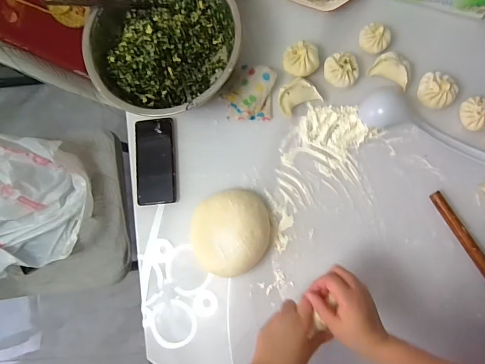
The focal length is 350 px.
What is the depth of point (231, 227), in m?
0.576
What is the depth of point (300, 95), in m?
0.618
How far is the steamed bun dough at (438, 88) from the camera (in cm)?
61.8
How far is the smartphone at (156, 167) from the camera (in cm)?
65.1
